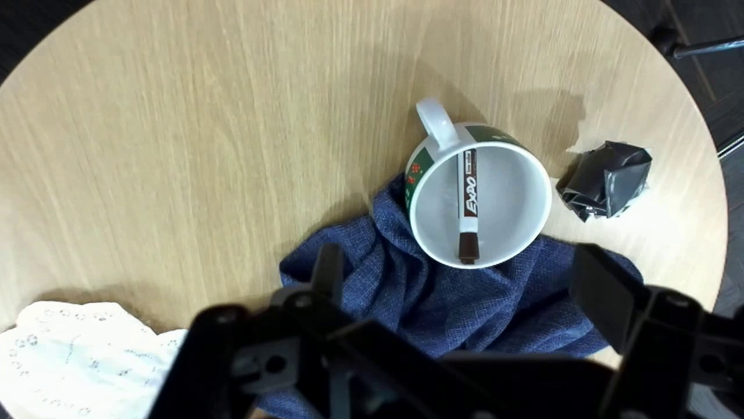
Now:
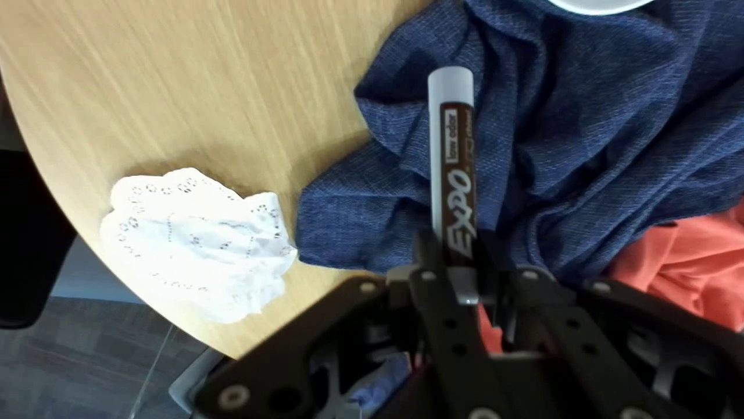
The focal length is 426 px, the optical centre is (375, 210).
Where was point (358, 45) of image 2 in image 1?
[290, 232]
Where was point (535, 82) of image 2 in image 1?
[418, 287]
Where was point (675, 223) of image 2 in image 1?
hidden
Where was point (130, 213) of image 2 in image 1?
[33, 331]
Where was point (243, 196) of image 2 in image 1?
[156, 332]
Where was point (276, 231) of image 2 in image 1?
hidden
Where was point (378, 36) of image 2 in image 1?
[307, 229]
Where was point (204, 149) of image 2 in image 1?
[131, 286]
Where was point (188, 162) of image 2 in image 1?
[111, 294]
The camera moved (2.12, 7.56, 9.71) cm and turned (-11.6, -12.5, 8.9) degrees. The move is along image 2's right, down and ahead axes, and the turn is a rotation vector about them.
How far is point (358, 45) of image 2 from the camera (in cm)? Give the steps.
In image 1: (290, 232)
Lens distortion: small
With the camera's turn undone = (290, 232) rotated by (11.6, 12.5, -8.9) degrees = (381, 151)
Shift in y = 151 - 45 = 106 px
Pixels from centre = 151 - 210 = -59 px
Depth = (focal length * move down - pixels from centre * move ahead) / shift = (426 * 7.56 - (-59) * 9.71) / 106 = (3220.56 - (-572.89)) / 106 = 3793.45 / 106 = 35.8 cm
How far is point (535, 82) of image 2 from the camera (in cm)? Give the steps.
In image 1: (418, 287)
Lens distortion: small
With the camera's turn undone = (418, 287) rotated by (11.6, 12.5, -8.9) degrees = (519, 186)
Shift in y = 186 - 82 = 104 px
Pixels from centre = 186 - 210 = -24 px
Depth = (focal length * move down - pixels from centre * move ahead) / shift = (426 * 7.56 - (-24) * 9.71) / 104 = (3220.56 - (-233.04)) / 104 = 3453.6 / 104 = 33.2 cm
